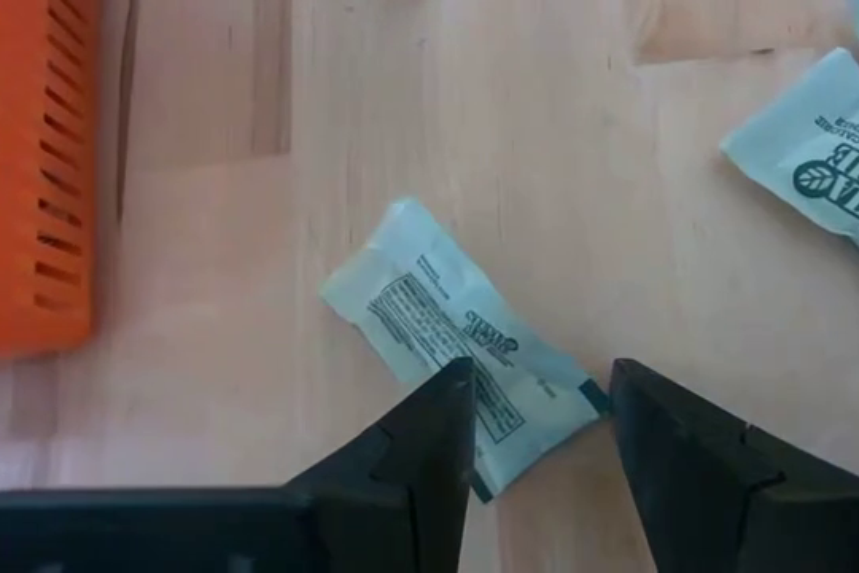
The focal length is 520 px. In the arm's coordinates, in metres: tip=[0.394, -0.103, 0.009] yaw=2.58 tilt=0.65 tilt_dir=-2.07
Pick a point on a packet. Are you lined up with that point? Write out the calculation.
Packet: pixel (460, 338)
Spot straight below the gripper: (546, 381)
Error right in the picture ≈ -0.018 m
Error up in the picture ≈ 0.010 m
Picture right, in the arm's axes = (cos(yaw), sin(yaw)) = (cos(2.58), sin(2.58)) = (-0.846, 0.533)
Picture up, in the arm's axes = (-sin(yaw), cos(yaw)) = (-0.533, -0.846)
Move = error right × picture right + error up × picture up = -0.018 × (-0.846, 0.533) + 0.010 × (-0.533, -0.846) = (0.010, -0.018) m
Target = tip + move = (0.394, -0.103) + (0.010, -0.018) = (0.404, -0.121) m
Length of the move = √(0.010² + (-0.018)²) = 0.021 m
Lined up (within 0.02 m)? 0.021 ≥ 0.02, so no
